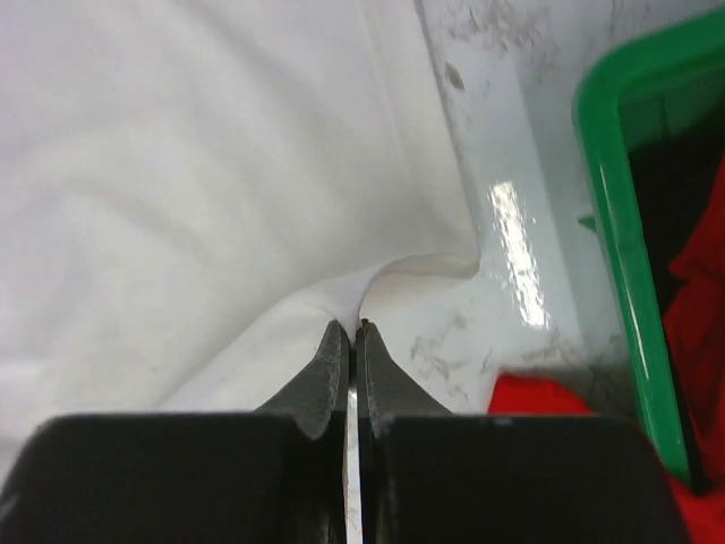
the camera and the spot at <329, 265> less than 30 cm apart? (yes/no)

Yes.

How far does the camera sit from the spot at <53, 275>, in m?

Looks like 0.272 m.

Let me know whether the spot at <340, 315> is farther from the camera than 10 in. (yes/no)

No.

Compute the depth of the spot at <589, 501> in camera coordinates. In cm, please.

Estimated at 3.0 cm.

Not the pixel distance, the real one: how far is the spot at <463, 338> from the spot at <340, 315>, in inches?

roughly 4.2 in

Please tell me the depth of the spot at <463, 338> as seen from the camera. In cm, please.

Close to 23.6 cm.

